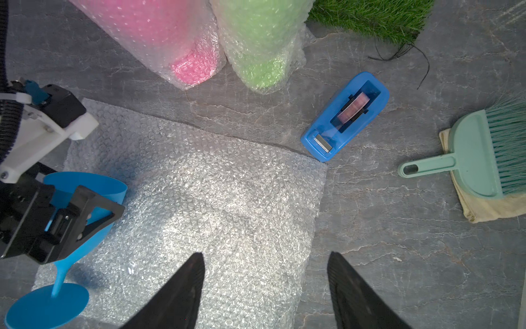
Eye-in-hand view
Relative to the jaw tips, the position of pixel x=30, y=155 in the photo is higher.
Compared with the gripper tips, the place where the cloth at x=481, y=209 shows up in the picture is higher.
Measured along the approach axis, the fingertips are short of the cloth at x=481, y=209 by 14.8 cm.
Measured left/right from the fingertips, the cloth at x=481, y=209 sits 31.1 cm right.
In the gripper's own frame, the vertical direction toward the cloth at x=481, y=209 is down.
